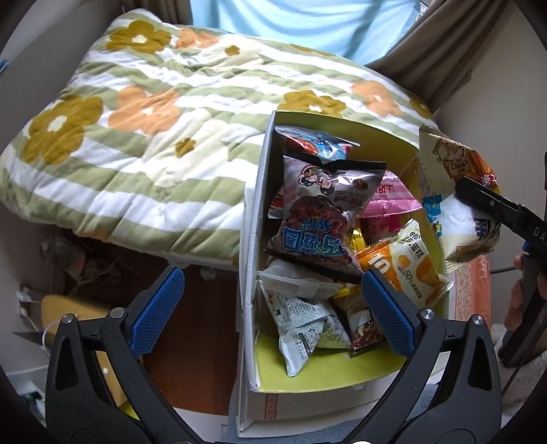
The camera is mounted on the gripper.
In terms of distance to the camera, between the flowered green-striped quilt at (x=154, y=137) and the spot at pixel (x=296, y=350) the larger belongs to the flowered green-striped quilt at (x=154, y=137).
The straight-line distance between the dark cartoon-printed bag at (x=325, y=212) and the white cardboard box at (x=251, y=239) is 2.8 inches.
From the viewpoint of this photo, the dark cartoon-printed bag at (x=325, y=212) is 7.5 inches away.
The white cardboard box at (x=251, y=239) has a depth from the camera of 7.3 inches.
